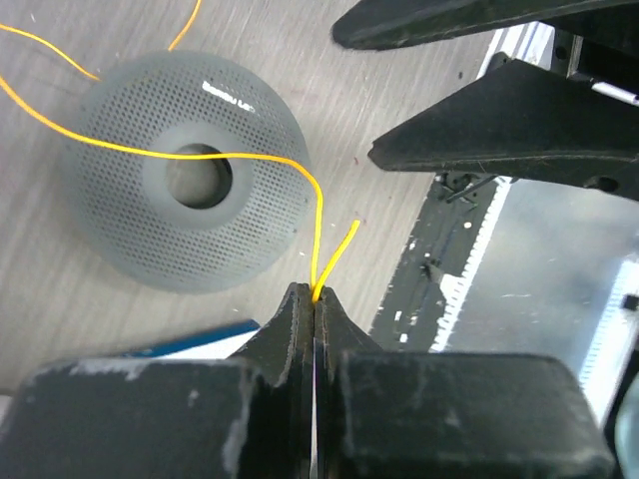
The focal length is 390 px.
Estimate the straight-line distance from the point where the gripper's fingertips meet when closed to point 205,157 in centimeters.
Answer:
19.1

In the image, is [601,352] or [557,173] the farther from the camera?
[601,352]

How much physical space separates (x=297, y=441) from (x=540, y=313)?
26.77 inches

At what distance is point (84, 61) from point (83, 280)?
19.5 centimetres

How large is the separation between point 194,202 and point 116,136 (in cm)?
10.5

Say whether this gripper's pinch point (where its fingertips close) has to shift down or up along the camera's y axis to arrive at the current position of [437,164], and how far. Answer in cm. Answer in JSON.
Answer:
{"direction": "up", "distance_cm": 4.7}

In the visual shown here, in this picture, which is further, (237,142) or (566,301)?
(566,301)

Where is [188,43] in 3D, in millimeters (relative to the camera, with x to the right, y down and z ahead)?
(-126, -188, 369)

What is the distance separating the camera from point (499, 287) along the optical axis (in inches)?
23.00

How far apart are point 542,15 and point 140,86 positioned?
288mm

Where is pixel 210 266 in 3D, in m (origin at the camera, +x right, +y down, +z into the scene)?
(-0.095, 0.022, 0.339)

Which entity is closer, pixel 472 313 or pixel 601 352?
pixel 472 313

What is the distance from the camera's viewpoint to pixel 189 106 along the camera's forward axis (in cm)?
31.7

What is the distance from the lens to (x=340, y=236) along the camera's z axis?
1.525 ft

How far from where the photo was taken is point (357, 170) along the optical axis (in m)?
0.463

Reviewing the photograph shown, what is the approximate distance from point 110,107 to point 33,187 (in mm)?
111

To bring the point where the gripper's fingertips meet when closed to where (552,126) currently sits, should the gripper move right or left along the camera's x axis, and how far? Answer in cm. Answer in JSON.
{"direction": "right", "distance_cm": 8.4}

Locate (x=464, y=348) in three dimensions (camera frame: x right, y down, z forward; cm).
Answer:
(21.1, 15.7, 57.1)

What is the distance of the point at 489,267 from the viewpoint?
0.570 metres

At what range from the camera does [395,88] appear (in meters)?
0.470

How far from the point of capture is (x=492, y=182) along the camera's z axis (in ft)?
1.812

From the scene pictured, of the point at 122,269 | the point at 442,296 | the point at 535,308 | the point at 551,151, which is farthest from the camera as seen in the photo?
the point at 535,308

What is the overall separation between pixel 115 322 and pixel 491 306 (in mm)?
499

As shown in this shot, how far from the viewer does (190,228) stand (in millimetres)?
329

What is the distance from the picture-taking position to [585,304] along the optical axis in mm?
679

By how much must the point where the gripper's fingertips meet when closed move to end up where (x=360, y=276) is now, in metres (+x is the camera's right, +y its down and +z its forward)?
(0.053, 0.025, 0.334)

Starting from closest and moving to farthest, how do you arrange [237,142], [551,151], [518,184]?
[551,151], [237,142], [518,184]
